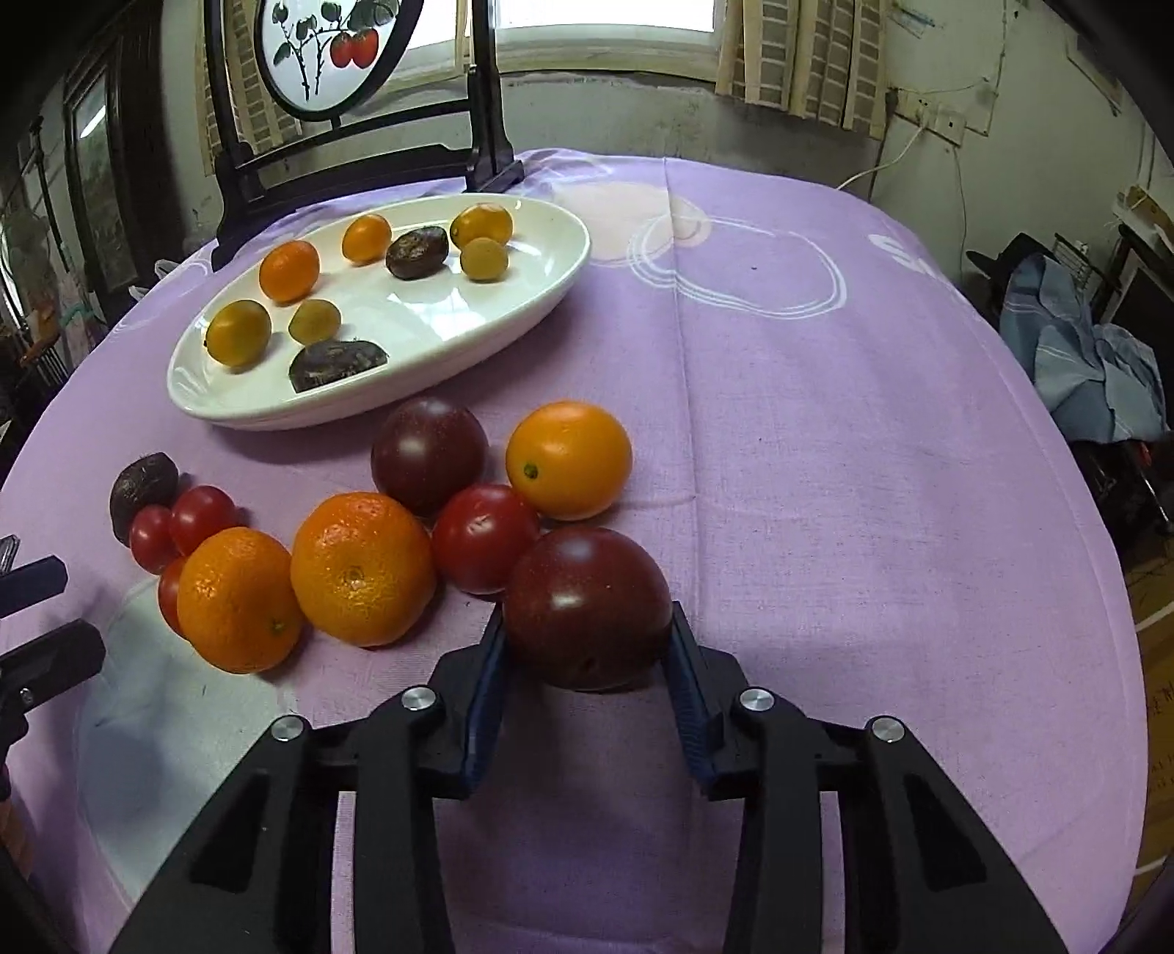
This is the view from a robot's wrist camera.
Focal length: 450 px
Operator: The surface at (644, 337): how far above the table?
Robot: It's 0 inches up.
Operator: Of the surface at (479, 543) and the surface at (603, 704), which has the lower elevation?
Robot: It's the surface at (603, 704).
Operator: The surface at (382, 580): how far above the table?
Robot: Its height is 1 inch.
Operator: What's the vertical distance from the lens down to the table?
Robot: The camera is at 5 inches.
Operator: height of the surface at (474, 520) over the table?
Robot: Its height is 1 inch.
